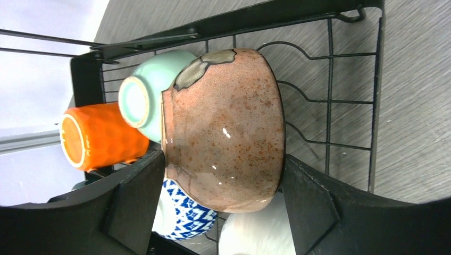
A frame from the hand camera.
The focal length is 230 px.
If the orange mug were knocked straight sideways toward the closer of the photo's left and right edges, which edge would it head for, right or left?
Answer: Left.
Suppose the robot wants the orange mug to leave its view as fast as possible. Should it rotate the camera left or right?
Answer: Right.
